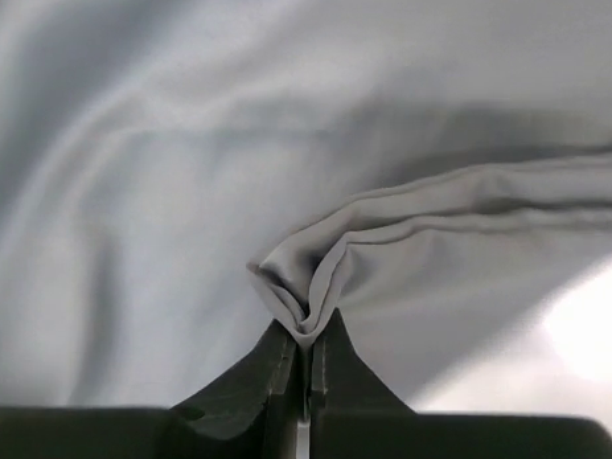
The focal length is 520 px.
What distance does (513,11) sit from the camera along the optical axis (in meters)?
0.175

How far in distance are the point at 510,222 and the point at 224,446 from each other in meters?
0.168

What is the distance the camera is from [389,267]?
0.189m

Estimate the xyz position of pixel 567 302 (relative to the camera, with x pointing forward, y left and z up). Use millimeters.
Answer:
(203, -106, -29)

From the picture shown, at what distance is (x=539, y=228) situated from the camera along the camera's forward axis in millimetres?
189

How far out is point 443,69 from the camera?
0.182m

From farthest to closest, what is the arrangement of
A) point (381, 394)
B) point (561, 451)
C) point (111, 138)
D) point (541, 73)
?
point (111, 138) > point (541, 73) > point (381, 394) > point (561, 451)

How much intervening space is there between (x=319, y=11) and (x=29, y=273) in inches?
6.12

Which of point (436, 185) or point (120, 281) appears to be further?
point (120, 281)

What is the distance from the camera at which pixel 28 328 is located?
0.739 ft

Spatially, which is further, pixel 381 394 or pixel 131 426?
pixel 381 394

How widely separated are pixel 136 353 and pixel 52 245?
0.057 meters

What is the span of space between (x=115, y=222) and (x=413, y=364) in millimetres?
135

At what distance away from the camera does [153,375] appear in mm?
229

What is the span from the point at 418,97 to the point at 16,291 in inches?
7.13

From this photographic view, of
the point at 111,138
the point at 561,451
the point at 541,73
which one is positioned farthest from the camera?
the point at 111,138

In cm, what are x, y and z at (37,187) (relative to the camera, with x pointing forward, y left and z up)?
(20.7, 10.4, 1.6)

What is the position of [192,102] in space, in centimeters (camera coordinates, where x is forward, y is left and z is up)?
(19.3, 4.1, 4.6)

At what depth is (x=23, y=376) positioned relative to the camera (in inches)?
9.09

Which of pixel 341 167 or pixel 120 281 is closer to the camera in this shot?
pixel 341 167

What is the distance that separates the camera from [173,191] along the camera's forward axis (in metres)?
0.207

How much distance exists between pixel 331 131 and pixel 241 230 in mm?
52

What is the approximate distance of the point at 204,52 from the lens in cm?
18.8
